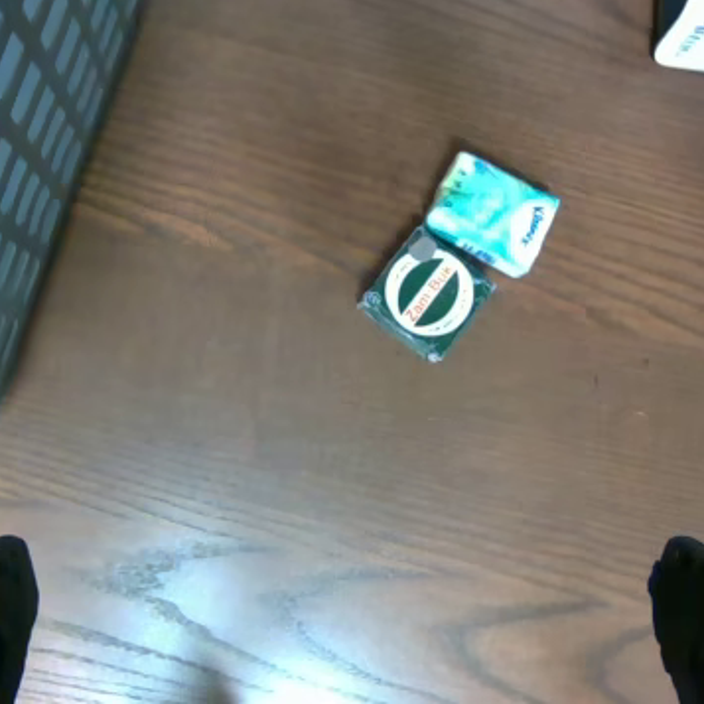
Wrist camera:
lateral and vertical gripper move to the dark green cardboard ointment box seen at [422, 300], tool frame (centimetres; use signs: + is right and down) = (5.3, 7.6)
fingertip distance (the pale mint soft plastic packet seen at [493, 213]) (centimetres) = 34.2
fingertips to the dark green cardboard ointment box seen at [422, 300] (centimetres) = 31.6
